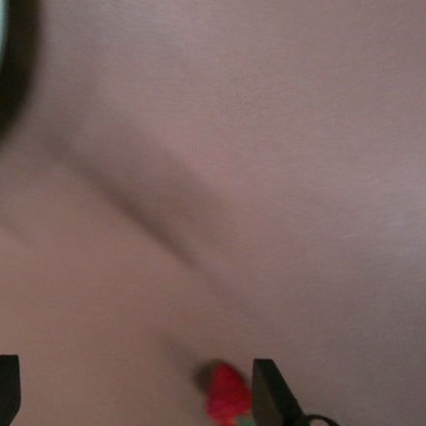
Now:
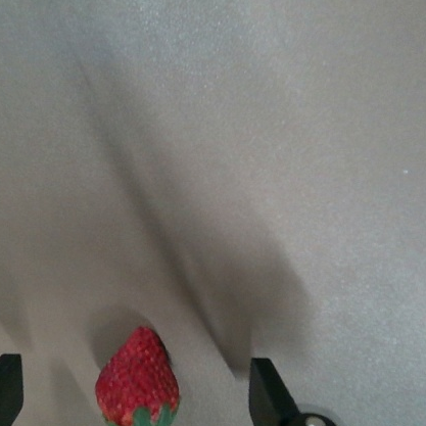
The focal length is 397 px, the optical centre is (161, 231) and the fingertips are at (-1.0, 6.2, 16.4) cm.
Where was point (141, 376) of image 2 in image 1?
[235, 397]
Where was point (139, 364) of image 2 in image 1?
[232, 390]
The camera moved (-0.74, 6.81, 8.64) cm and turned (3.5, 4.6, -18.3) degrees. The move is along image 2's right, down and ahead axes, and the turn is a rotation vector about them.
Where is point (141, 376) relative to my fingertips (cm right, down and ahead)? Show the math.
Same point in image 1: (235, 397)
Lens distortion: small
Without the rotation = (235, 397) rotated by (-3.5, -4.6, 18.3) degrees = (144, 435)
Parallax in y = 435 − 376 = 59 px
Pixels from centre = 435 − 231 = 204 px
Depth = (focal length × move down − pixels from centre × move ahead) / parallax = (397 × 6.81 − 204 × 8.64) / 59 = (2703.57 − 1762.56) / 59 = 941.01 / 59 = 15.9 cm
Right of the camera = (x − centre x) × depth / focal length = (141 − 161) × 15.9 / 397 = -0.8 cm
Down from the camera = (y − centre y) × depth / focal length = (376 − 231) × 15.9 / 397 = 5.8 cm
From the fingertips = (right, down, depth) − fingertips = (-0.8, 5.8, 15.9) − (-1.0, 6.2, 16.4) = (0.2, -0.4, -0.5) cm
Would the fingertips close on that exact spot? yes
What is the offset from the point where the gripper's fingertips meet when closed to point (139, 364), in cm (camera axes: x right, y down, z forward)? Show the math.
Same point in image 1: (232, 390)
Lens distortion: small
Without the rotation = (232, 390) rotated by (-3.5, -4.6, 18.3) degrees = (143, 427)
Parallax in y = 427 − 364 = 63 px
Pixels from centre = 427 − 231 = 196 px
Depth = (focal length × move down − pixels from centre × move ahead) / parallax = (397 × 6.81 − 196 × 8.64) / 63 = (2703.57 − 1693.44) / 63 = 1010.13 / 63 = 16.0 cm
Right of the camera = (x − centre x) × depth / focal length = (139 − 161) × 16.0 / 397 = -0.9 cm
Down from the camera = (y − centre y) × depth / focal length = (364 − 231) × 16.0 / 397 = 5.4 cm
From the fingertips = (right, down, depth) − fingertips = (-0.9, 5.4, 16.0) − (-1.0, 6.2, 16.4) = (0.1, -0.8, -0.4) cm
Would the fingertips close on that exact spot? yes
